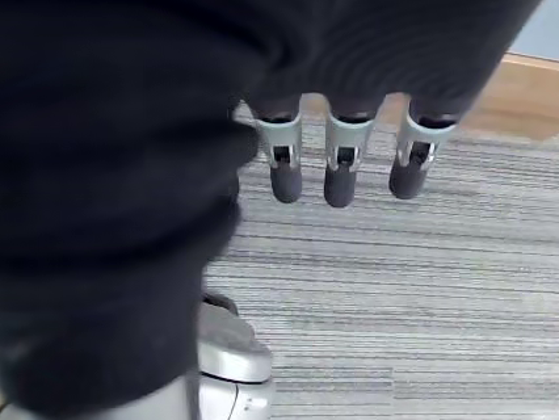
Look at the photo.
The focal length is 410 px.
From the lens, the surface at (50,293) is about 0.07 metres away.
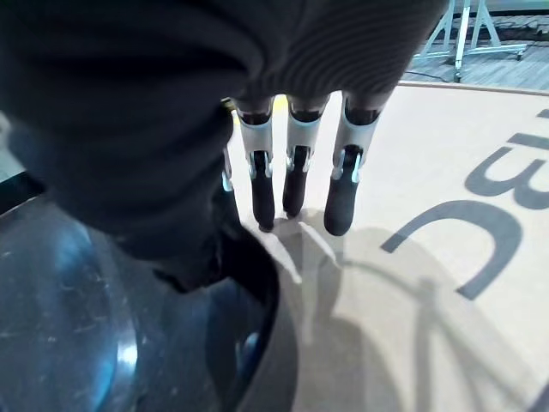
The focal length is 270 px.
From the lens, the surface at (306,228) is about 0.17 metres away.
